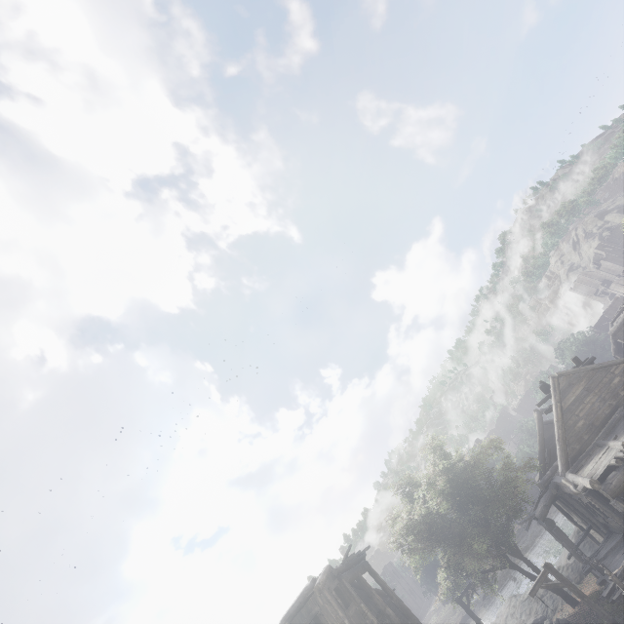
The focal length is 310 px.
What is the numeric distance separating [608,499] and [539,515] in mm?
5320

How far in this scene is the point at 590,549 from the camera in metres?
25.4

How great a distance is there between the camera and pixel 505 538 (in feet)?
71.8

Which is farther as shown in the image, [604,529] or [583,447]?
[604,529]

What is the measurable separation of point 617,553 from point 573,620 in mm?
10063

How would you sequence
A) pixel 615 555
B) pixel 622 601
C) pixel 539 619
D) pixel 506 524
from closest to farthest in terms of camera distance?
1. pixel 615 555
2. pixel 622 601
3. pixel 506 524
4. pixel 539 619

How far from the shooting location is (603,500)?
14320 mm

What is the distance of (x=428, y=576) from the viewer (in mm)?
54625

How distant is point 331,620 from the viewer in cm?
1477

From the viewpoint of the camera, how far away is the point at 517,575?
144 feet

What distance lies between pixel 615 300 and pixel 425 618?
8249 cm

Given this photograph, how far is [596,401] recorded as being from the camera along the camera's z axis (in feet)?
54.2

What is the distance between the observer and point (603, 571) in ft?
47.3

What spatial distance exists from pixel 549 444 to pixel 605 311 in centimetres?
4843

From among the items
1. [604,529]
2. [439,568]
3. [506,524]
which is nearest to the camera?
[604,529]

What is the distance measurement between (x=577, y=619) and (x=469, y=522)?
7318 mm

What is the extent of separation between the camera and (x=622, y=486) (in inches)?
511

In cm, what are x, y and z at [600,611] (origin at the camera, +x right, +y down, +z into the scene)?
(1117, 1162, 1209)

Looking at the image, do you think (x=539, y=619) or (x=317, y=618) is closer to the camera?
(x=317, y=618)

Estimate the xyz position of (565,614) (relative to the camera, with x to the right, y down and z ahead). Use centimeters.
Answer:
(1791, 2135, 2200)

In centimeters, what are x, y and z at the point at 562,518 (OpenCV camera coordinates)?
(3637, 2999, 4538)

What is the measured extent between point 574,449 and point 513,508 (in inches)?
375

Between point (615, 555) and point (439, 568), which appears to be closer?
point (615, 555)
